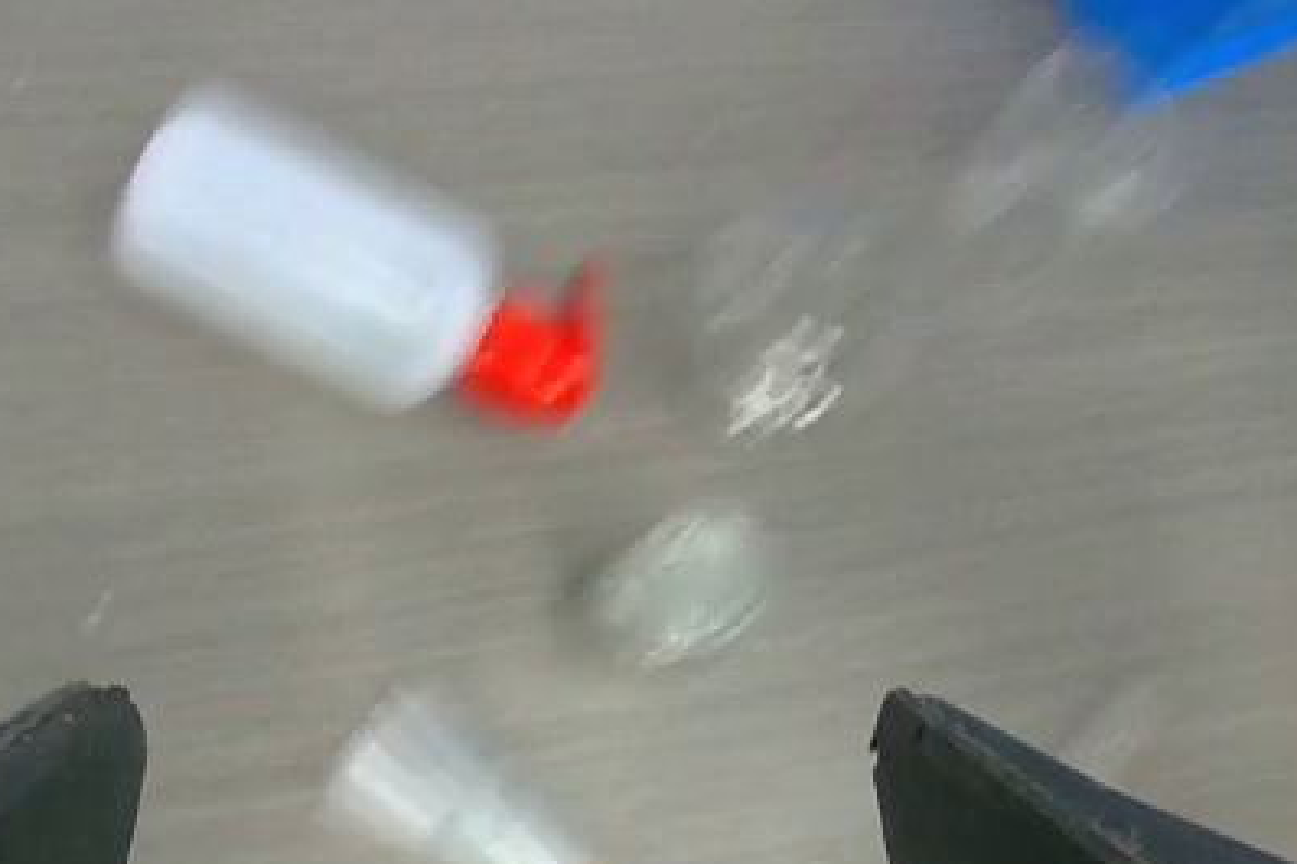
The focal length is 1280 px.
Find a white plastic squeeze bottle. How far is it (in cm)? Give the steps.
Location: (340, 268)
Endpoints: (139, 168), (591, 386)
Span in the image = √((591 − 139)² + (386 − 168)²) = 502 px
True span ≈ 14.9 cm
Depth = focal length × true span ÷ span in the image = 1280 × 14.9 ÷ 502 = 38.0 cm
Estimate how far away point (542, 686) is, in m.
0.416
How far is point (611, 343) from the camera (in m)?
0.442
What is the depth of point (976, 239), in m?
0.470
